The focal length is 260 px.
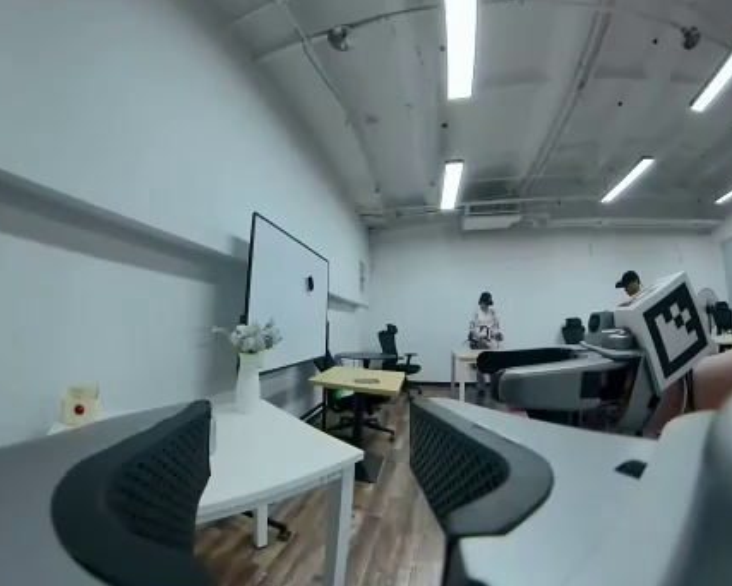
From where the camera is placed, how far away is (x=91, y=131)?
499mm

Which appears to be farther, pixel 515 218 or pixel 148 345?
pixel 515 218

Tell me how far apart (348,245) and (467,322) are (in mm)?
2737

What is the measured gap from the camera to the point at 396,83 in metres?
2.215

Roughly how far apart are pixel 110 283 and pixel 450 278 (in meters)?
5.172

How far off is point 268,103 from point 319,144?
3.886 ft

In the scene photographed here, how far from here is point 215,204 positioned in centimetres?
120.6

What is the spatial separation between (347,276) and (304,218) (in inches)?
62.09

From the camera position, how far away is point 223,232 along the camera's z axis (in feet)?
4.211

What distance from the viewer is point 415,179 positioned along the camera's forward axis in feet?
13.088

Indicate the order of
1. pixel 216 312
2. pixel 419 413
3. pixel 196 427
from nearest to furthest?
pixel 196 427
pixel 419 413
pixel 216 312

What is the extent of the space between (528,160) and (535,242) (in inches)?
71.73

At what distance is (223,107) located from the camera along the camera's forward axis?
1214mm

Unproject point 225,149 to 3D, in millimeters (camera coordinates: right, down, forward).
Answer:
(-828, -873, 1272)

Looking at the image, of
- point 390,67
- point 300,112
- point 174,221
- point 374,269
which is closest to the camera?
point 174,221

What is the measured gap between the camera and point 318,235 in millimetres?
2738

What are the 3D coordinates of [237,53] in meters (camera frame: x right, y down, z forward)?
(-0.863, -1.757, 1.278)

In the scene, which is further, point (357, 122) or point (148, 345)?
point (357, 122)

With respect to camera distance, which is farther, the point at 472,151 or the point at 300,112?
the point at 472,151

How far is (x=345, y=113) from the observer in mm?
2291

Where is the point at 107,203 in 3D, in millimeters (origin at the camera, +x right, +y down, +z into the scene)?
(-927, -319, 616)

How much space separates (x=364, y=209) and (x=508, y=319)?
3.415 m

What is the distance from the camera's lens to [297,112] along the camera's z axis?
2.286 meters
